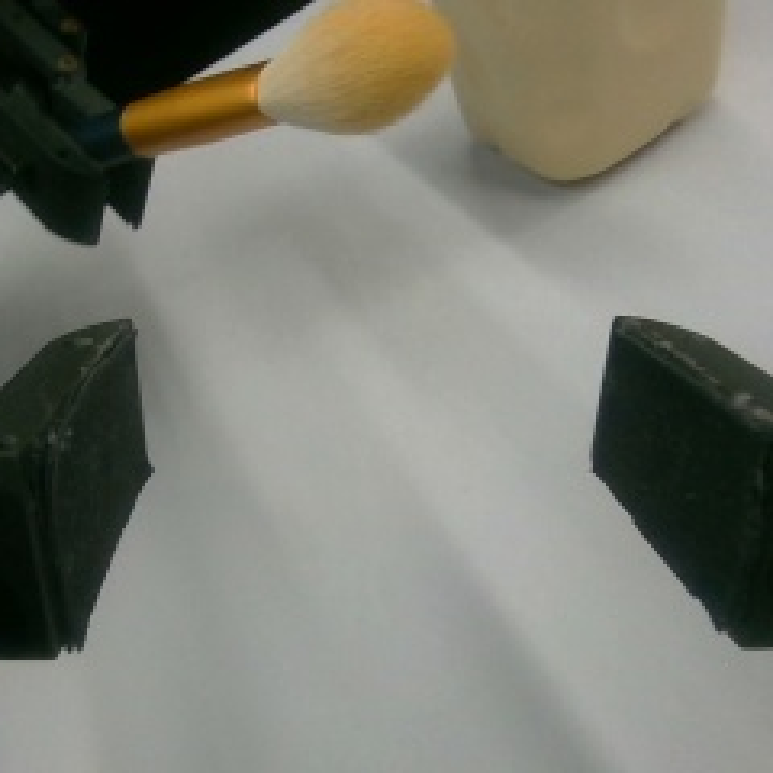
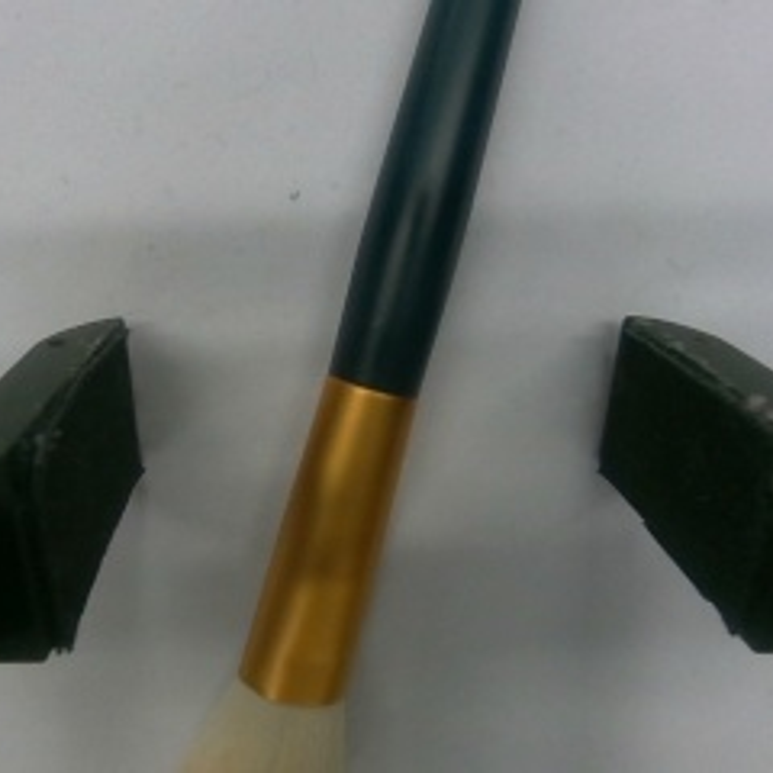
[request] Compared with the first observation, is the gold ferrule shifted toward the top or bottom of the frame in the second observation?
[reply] Bottom.
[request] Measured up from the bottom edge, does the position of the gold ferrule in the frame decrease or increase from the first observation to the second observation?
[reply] Decrease.
